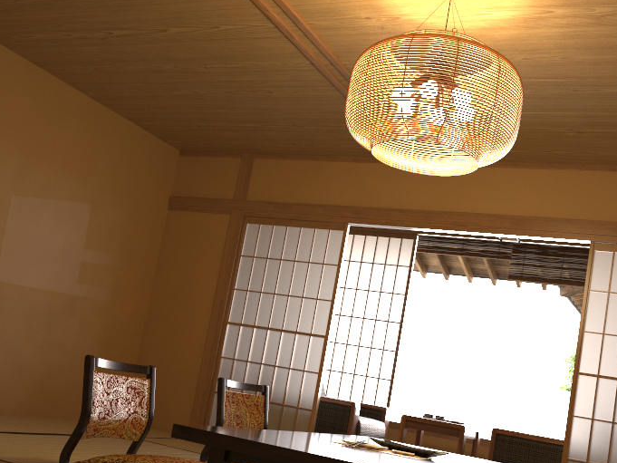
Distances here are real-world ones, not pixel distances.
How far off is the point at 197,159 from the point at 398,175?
1967mm

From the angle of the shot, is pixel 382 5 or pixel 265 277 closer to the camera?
pixel 382 5

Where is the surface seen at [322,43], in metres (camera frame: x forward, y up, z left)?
(4.61, 1.06, -0.08)

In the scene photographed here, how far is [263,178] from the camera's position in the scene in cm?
700

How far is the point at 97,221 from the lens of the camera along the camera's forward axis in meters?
6.55

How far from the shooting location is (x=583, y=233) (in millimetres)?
5695

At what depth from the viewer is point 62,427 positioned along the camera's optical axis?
5660 millimetres

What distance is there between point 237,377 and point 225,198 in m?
3.88

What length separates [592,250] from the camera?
567 centimetres

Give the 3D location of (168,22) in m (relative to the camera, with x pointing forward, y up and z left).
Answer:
(4.75, 1.21, 0.81)

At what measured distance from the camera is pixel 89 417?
11.2 ft

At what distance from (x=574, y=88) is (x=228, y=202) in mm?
3360

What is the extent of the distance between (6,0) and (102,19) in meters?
0.57

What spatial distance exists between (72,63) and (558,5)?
11.2 ft

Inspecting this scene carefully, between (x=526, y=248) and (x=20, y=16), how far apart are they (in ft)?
15.9

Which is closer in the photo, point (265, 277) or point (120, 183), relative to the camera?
point (120, 183)

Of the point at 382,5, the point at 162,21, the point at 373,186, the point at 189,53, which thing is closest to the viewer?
the point at 382,5

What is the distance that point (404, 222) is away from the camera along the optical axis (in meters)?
6.32

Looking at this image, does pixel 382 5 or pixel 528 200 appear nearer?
pixel 382 5

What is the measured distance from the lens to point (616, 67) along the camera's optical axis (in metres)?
4.27

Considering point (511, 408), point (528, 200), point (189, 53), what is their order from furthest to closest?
point (511, 408) > point (528, 200) > point (189, 53)

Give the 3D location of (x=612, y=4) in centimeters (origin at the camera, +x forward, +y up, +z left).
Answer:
(368, 102, -137)

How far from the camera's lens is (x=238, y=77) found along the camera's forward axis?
17.7ft
